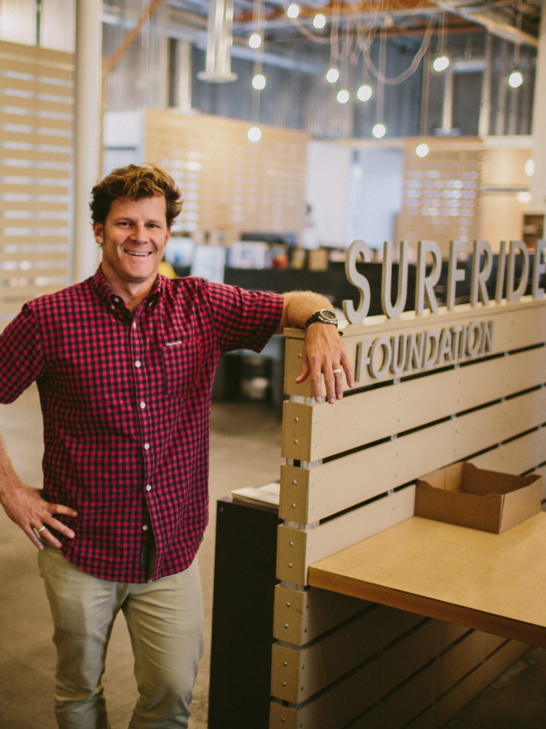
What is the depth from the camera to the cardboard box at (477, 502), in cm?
257.8
